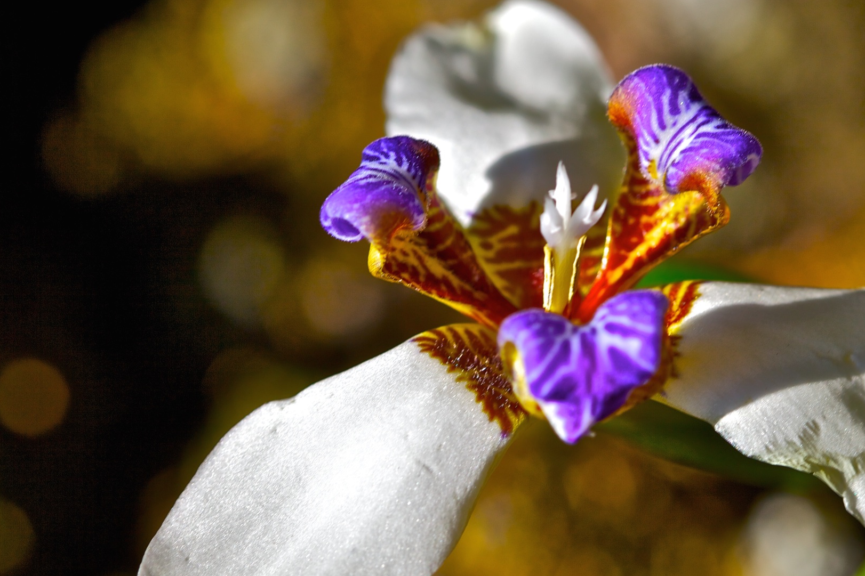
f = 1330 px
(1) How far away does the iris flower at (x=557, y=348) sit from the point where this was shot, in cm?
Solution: 10.4 centimeters.
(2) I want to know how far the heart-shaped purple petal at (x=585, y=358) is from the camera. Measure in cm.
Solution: About 10.3 centimeters.
